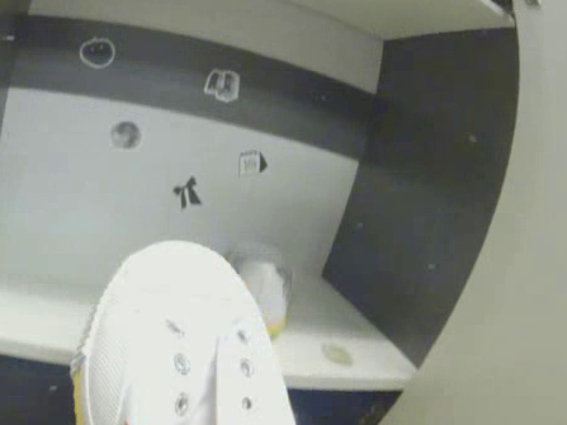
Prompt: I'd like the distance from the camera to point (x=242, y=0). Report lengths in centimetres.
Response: Close to 46 centimeters.

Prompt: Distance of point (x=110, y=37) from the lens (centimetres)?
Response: Around 41 centimeters.

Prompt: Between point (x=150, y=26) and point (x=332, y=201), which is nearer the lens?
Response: That would be point (x=150, y=26).

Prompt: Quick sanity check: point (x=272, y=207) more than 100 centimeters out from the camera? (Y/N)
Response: N.

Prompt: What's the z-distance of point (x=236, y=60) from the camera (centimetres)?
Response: I'd estimate 48 centimeters.

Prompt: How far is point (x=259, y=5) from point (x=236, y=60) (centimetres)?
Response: 10 centimeters

